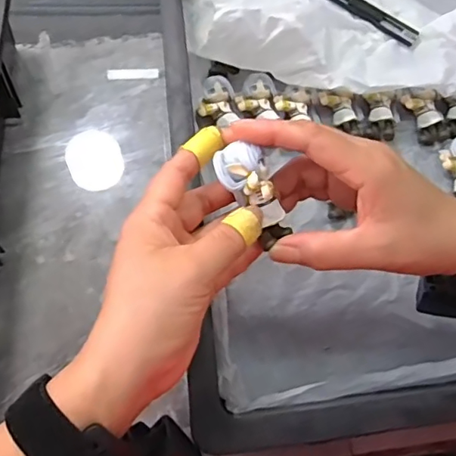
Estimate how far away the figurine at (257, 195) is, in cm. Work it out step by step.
Edge pixels: (231, 142), (270, 248)
Physical span ≈ 6.2 cm
Apparent span = √((270 - 231)² + (248 - 142)²) = 113 px
Focal length ≈ 530 px
Distance = focal length × physical span / apparent span = 530 × 6.2 / 113 = 29.1 cm
